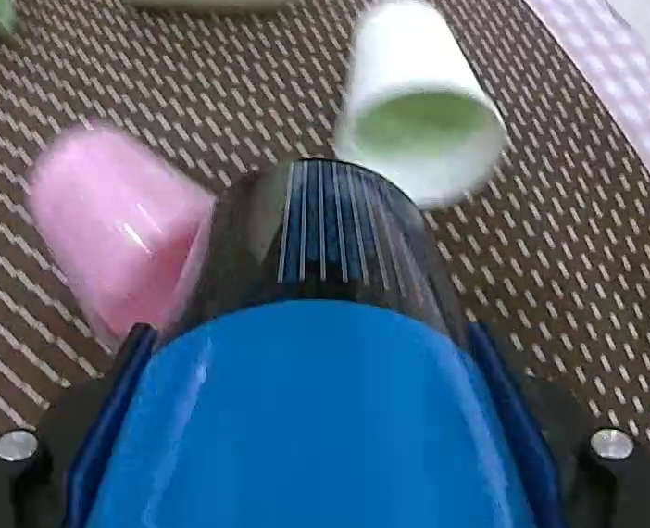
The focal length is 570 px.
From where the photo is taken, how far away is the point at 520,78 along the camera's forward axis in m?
0.323

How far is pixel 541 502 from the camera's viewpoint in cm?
7.4

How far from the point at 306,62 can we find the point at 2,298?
0.661 ft

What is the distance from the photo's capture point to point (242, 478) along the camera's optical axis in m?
0.069

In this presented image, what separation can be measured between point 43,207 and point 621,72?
368 millimetres

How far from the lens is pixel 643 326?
253mm

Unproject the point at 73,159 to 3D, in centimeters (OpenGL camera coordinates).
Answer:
(-9.2, 3.6, -19.2)

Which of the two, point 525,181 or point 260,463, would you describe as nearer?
point 260,463

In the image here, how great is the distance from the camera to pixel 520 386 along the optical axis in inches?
3.71

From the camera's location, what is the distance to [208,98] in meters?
0.283

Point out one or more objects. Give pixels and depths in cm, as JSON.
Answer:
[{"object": "blue cup", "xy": [316, 494], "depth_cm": 6.6}, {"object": "pink cup", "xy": [112, 234], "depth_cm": 18.0}]

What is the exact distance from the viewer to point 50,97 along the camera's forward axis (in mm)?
269

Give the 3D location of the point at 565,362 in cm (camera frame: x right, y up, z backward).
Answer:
(10.8, -4.7, -24.0)

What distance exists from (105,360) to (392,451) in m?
0.172

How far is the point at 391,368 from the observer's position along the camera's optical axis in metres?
0.085

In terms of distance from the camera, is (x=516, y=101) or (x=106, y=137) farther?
(x=516, y=101)

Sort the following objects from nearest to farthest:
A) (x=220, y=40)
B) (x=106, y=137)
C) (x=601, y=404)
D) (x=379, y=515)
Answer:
(x=379, y=515), (x=106, y=137), (x=601, y=404), (x=220, y=40)

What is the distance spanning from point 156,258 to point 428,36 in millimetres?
156
